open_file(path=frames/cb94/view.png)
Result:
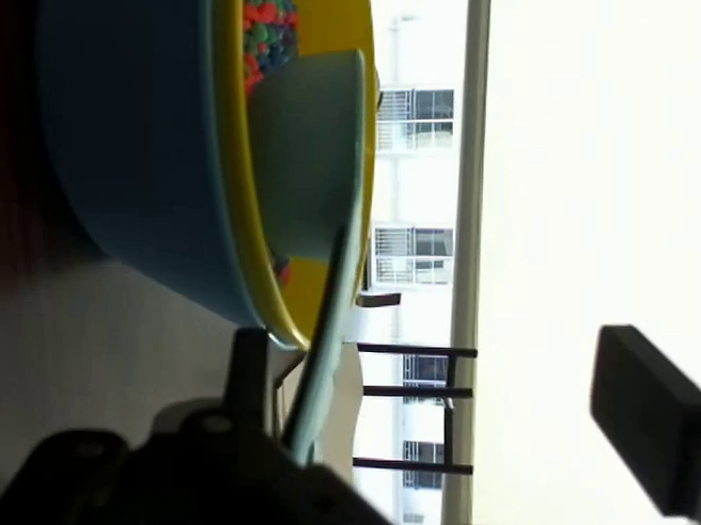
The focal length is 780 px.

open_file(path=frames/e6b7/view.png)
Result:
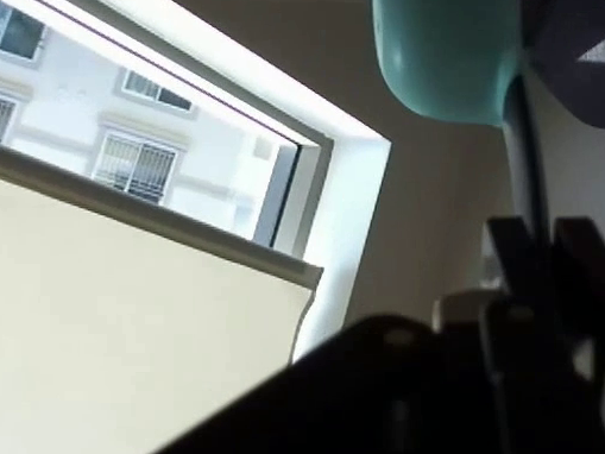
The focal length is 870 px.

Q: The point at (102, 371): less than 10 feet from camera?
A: yep
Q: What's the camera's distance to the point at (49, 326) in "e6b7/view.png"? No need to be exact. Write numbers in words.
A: five feet
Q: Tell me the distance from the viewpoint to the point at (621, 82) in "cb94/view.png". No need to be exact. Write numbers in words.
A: five feet
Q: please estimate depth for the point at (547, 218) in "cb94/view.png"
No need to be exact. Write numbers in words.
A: five feet
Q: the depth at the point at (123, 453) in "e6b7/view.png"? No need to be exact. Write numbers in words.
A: five feet
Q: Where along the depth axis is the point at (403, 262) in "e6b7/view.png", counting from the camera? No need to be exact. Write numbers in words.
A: six feet
